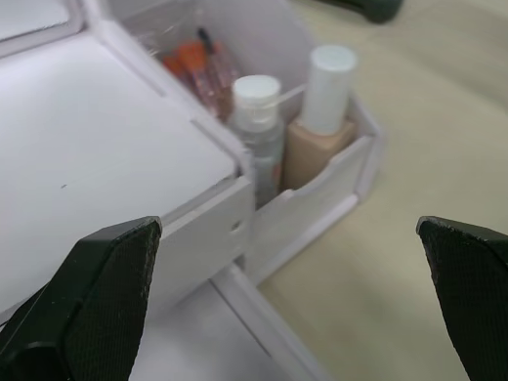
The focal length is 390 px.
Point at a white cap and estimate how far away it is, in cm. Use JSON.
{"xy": [334, 63], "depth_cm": 20.3}
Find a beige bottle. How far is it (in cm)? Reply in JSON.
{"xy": [320, 132], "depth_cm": 23.2}
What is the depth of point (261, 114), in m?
0.201
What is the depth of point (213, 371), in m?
0.212
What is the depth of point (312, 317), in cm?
23.2
